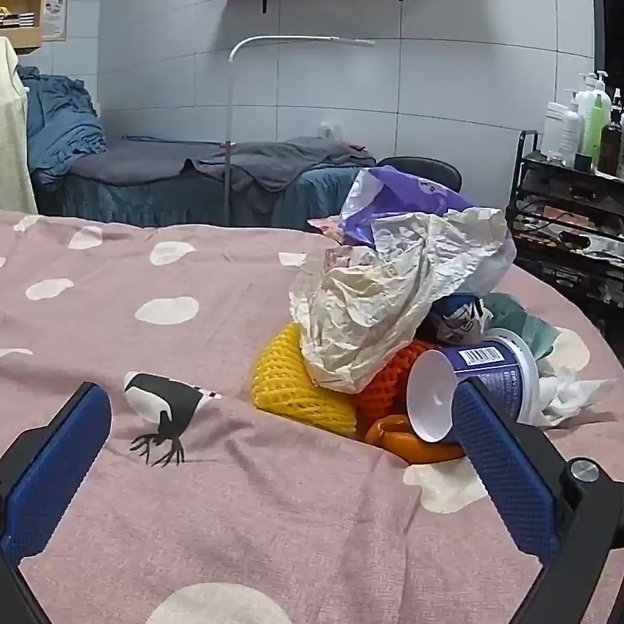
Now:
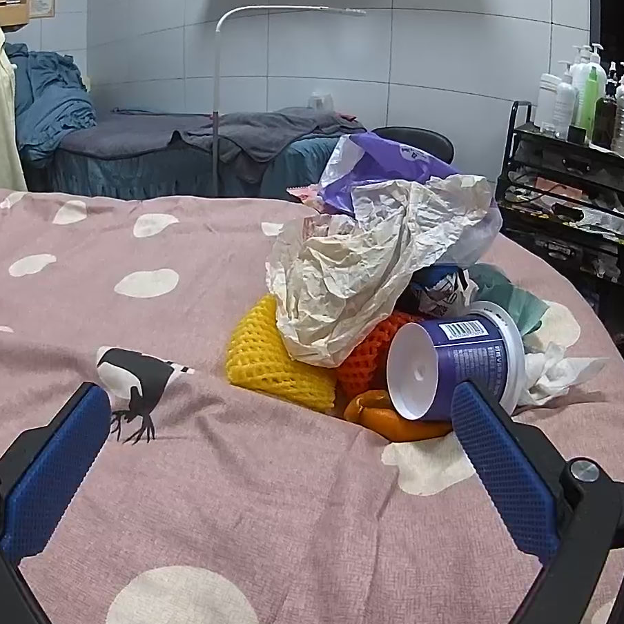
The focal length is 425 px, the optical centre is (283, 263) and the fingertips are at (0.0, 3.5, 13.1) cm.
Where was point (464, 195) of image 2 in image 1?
[480, 227]
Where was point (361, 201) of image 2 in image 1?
[381, 233]
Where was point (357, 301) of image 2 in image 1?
[379, 330]
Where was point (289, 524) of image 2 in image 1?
[321, 541]
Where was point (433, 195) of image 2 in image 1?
[450, 227]
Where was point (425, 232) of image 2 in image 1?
[444, 263]
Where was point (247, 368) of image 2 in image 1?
[273, 394]
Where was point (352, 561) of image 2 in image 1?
[384, 573]
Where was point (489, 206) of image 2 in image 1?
[504, 237]
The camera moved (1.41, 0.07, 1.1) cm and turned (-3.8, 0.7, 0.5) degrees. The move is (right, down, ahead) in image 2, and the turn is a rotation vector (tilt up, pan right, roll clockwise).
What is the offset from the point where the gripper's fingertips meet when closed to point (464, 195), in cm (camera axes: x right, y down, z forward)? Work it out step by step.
Match in image 1: (480, 227)
Lens distortion: too large to triangulate
Depth by eye ≈ 26.5 cm
Right of the camera ≈ 12.2 cm
Down from the camera ≈ -4.6 cm
From the fingertips = (right, down, depth) − fingertips = (12.2, -4.6, 26.5) − (0.0, 3.5, 13.1) = (12.2, -8.1, 13.4) cm
Would the fingertips close on that exact spot? no
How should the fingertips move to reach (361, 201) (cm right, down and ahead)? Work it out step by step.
Match in image 1: (381, 233)
Lens distortion: small
With the camera's turn undone = (381, 233) rotated by (3.8, -0.7, -0.5) degrees = (376, 204)
Disparity in x = 376 − 361 = 15 px
Pixels from centre = 376 − 283 = 93 px
Depth = (focal length × move right − pixels from centre × move ahead) / disparity = (425 × 1.41 − 93 × 1.1) / 15 = (599.25 − 102.3) / 15 = 496.95 / 15 = 33.1 cm
Right of the camera = (x − centre x) × depth / focal length = (361 − 283) × 33.1 / 425 = 6.1 cm
Down from the camera = (y − centre y) × depth / focal length = (201 − 263) × 33.1 / 425 = -4.8 cm
From the fingertips = (right, down, depth) − fingertips = (6.1, -4.8, 33.1) − (0.0, 3.5, 13.1) = (6.1, -8.3, 20.0) cm
Would the fingertips close on that exact spot? no
